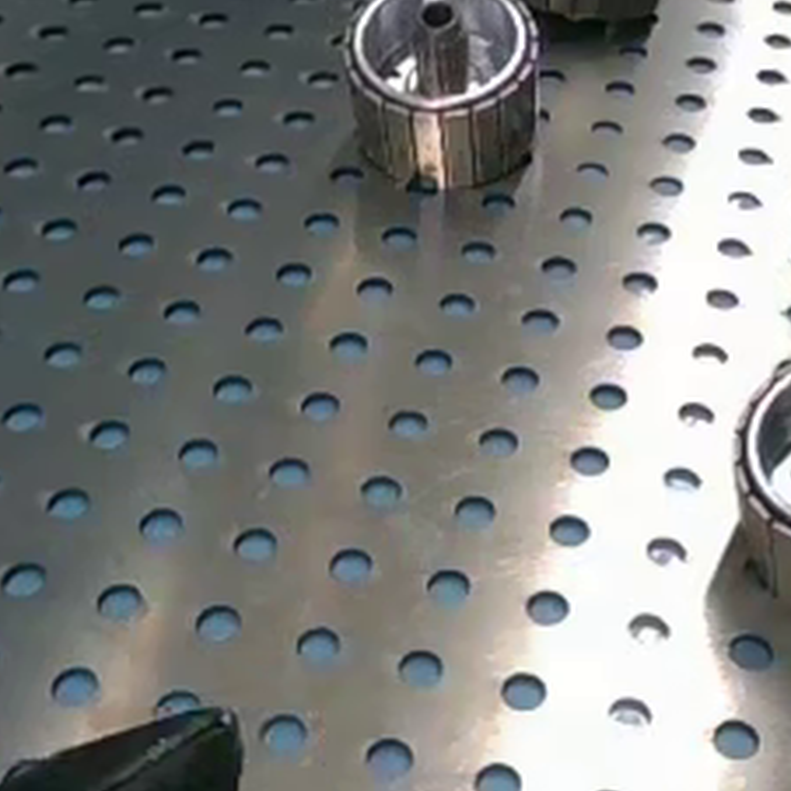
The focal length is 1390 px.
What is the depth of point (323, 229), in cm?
26.1
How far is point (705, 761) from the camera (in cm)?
19.3
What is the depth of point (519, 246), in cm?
25.9
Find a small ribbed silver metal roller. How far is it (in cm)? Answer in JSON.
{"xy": [446, 50], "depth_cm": 25.8}
